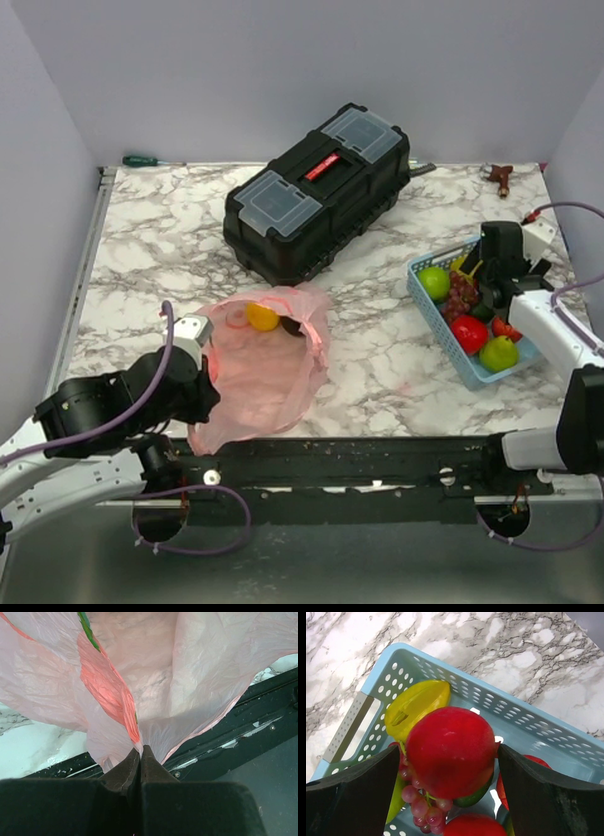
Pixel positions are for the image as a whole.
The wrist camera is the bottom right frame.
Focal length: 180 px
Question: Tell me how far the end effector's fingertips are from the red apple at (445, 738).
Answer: 2.9 centimetres.

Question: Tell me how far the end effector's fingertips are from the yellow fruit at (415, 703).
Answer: 8.2 centimetres.

